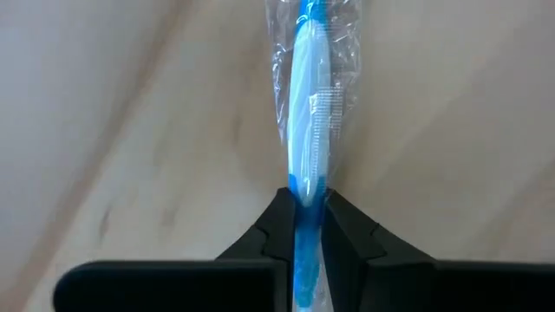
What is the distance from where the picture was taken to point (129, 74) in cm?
9.2

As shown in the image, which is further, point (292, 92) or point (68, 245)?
point (68, 245)

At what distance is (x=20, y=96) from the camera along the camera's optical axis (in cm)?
9.5

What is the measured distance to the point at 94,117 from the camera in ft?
0.316

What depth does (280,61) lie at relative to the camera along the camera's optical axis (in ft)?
0.282

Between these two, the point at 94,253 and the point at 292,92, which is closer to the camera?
the point at 292,92

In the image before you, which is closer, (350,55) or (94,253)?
(350,55)

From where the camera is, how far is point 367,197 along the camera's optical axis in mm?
102

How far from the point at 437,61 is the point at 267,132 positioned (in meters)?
0.059

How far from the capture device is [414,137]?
0.313 feet

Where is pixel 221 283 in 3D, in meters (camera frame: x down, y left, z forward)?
(0.016, 0.007, 0.035)

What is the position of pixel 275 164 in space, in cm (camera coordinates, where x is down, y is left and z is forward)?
(0.2, 0.1, 9.9)

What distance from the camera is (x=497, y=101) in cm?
9.1

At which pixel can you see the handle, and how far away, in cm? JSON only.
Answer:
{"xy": [305, 192], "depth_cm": 9.0}

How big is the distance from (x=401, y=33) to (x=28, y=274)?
17.1cm

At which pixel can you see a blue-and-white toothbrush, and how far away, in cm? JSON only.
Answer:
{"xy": [310, 113], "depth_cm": 8.4}

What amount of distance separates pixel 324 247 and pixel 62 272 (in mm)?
110

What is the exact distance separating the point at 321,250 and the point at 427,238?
43mm

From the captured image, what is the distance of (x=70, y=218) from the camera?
108 mm
